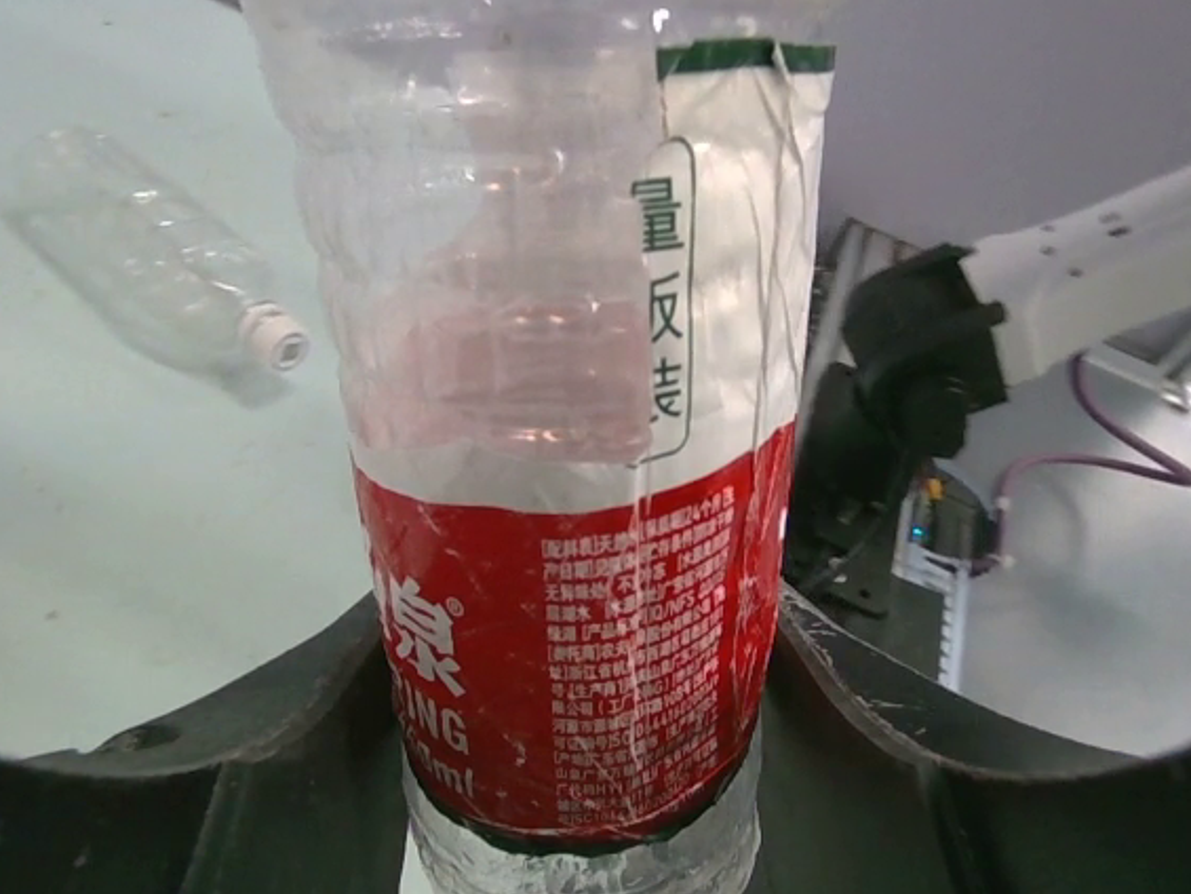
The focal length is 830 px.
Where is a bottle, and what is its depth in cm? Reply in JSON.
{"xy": [173, 279], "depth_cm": 49.4}
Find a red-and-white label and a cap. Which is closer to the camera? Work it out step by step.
Red-and-white label: at (580, 654), depth ≈ 8.6 cm
Cap: at (277, 338), depth ≈ 43.1 cm
Compare the depths: 8.6 < 43.1
Answer: red-and-white label
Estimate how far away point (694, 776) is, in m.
0.099
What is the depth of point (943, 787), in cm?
6.0
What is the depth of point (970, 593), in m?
0.488
